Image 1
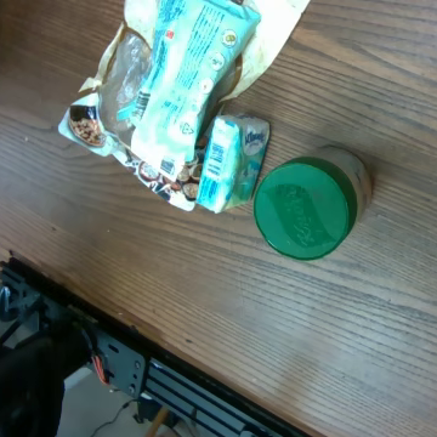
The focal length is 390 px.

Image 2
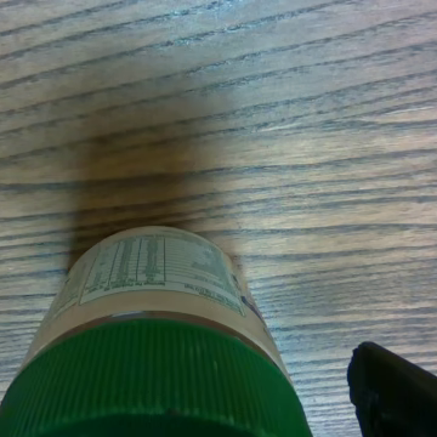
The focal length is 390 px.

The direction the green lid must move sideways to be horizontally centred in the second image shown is right.
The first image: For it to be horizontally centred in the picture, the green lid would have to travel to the left.
